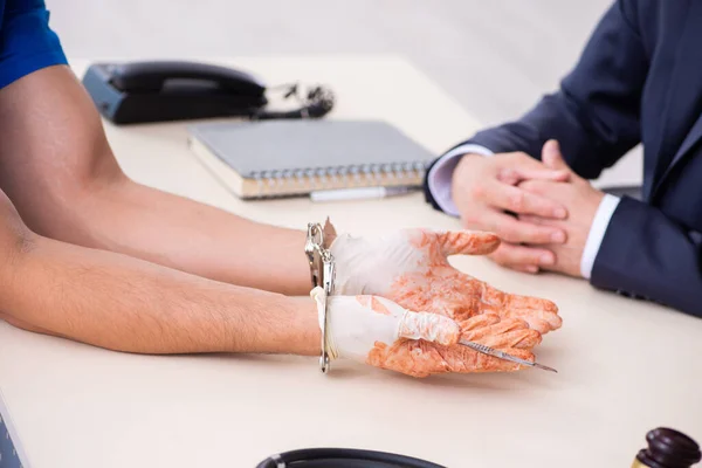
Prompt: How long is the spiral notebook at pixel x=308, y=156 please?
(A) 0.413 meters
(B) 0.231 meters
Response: B

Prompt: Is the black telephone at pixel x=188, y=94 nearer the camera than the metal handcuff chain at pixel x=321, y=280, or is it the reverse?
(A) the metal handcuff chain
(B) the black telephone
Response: A

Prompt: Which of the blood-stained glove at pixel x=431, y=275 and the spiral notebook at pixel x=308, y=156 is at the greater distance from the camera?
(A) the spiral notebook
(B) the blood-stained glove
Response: A

